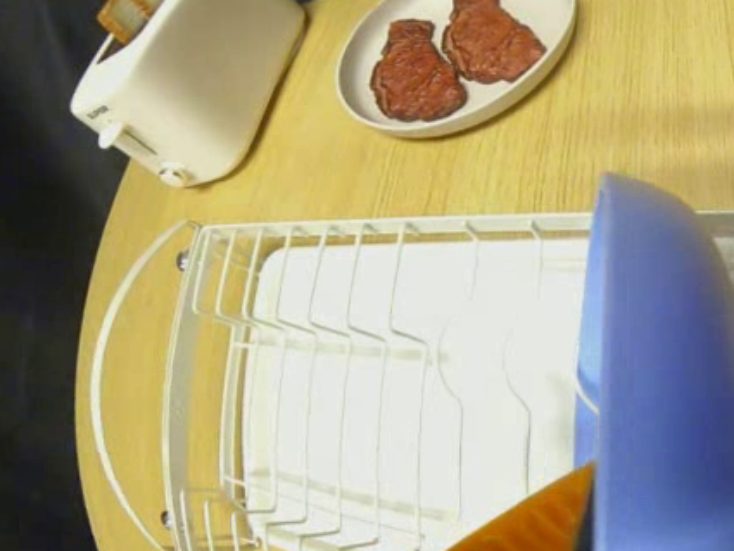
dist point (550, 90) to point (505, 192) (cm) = 9.0
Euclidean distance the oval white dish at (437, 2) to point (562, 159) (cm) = 21.8
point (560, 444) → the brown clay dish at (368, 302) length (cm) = Not in frame
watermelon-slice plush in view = Nope
